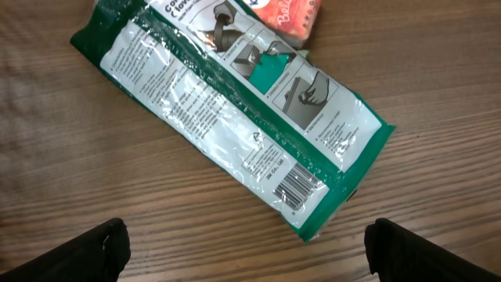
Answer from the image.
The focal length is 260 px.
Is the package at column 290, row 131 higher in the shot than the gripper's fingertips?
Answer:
Yes
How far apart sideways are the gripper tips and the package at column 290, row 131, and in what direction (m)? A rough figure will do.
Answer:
Right: 0.03 m
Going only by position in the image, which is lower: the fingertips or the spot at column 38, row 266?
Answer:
The spot at column 38, row 266
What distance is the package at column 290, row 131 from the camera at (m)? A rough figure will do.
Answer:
Approximately 0.22 m
